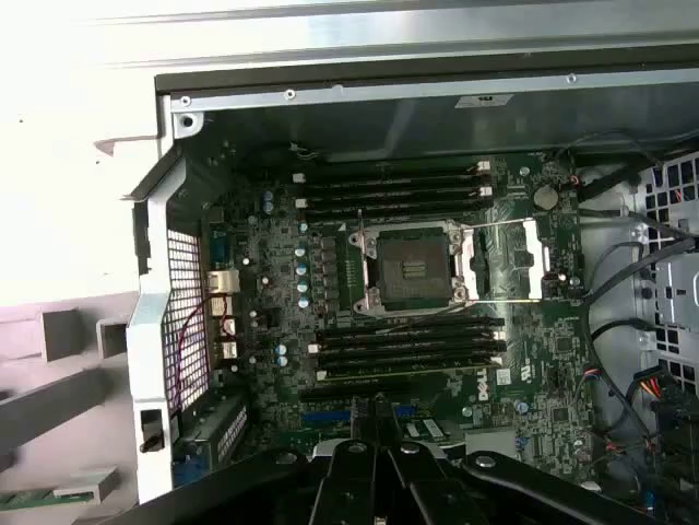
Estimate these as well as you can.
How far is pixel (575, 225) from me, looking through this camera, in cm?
36.1 cm or so.
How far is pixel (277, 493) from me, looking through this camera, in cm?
10.1 cm or so.
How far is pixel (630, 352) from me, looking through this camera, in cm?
37.2 cm or so.
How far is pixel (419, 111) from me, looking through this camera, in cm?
25.4 cm or so.
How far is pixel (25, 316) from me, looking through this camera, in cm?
36.4 cm or so.
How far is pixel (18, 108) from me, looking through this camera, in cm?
37.3 cm or so.
